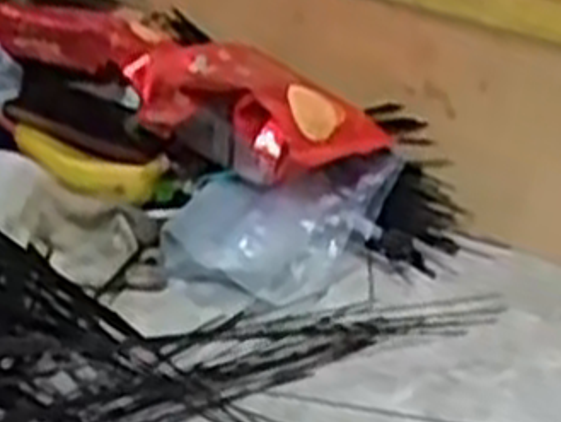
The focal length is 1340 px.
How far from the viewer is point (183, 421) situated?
0.681 m

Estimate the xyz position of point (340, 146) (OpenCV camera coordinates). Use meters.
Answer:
(0.041, -0.043, 0.907)

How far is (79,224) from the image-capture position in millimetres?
897

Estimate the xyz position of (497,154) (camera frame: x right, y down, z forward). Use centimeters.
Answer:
(14.8, -3.9, 91.4)

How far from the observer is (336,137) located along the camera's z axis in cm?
91.8

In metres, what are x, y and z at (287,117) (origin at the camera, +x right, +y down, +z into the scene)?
(0.005, -0.059, 0.860)

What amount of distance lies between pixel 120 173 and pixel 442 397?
0.927ft

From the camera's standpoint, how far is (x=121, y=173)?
90.7 cm

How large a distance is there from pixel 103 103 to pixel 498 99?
0.951 feet

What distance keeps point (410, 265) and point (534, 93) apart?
13.9 cm

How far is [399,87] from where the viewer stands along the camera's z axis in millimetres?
938

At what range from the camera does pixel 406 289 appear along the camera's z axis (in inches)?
33.86

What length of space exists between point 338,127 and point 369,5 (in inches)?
3.25

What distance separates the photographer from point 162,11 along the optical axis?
105.0 cm

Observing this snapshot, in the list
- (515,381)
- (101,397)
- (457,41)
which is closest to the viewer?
(101,397)

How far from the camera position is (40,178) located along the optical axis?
3.020 feet

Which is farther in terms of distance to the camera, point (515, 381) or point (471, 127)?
point (471, 127)

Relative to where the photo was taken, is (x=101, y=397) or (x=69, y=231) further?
(x=69, y=231)

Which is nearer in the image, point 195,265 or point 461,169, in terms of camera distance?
point 195,265

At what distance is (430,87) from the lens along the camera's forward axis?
91.2 cm

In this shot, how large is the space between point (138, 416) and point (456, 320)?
9.24 inches

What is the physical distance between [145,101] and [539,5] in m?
1.119

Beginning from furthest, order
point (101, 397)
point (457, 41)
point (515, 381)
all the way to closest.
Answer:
point (457, 41), point (515, 381), point (101, 397)
